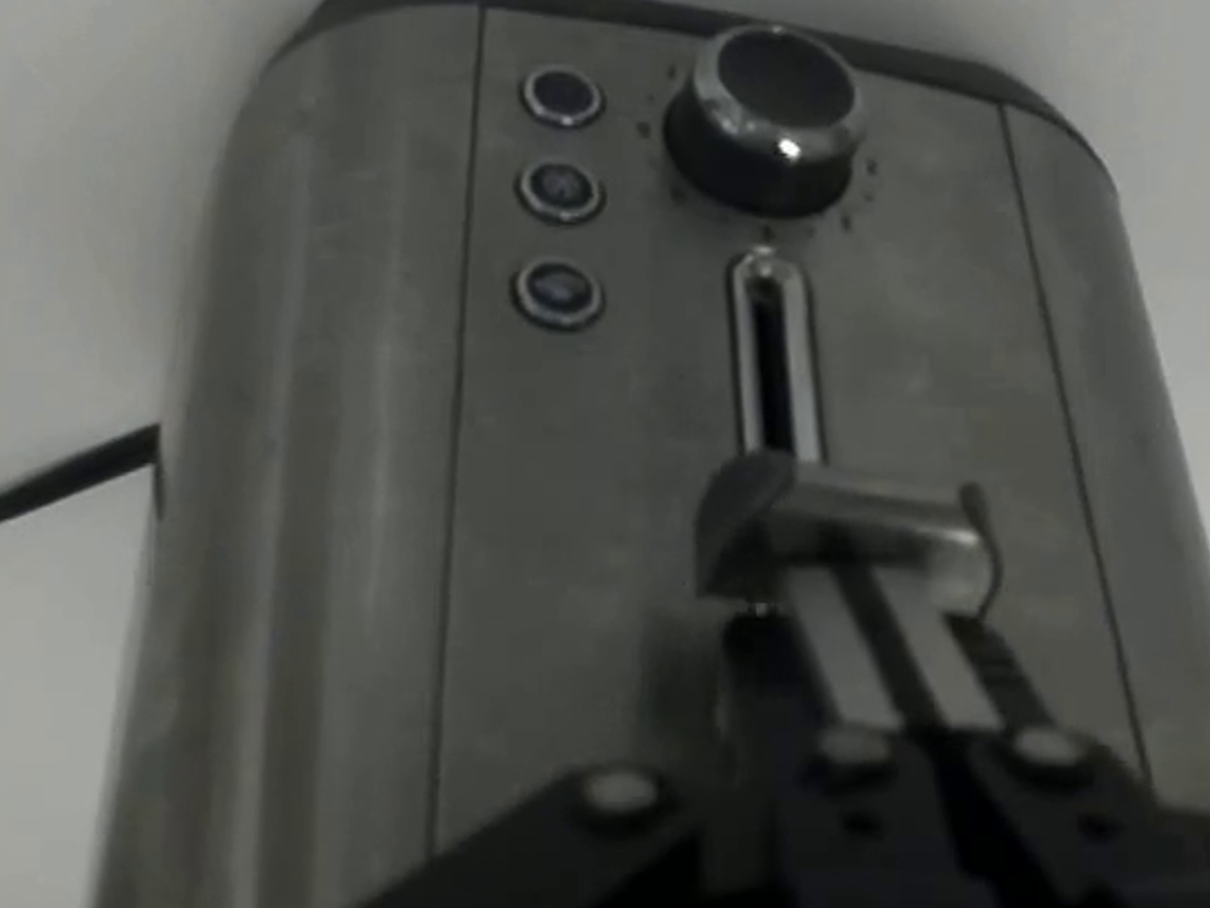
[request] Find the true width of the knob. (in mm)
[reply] 26 millimetres
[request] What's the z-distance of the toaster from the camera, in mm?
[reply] 198 millimetres
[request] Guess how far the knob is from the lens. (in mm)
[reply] 221 millimetres
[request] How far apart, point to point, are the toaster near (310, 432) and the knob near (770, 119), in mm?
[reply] 77 millimetres
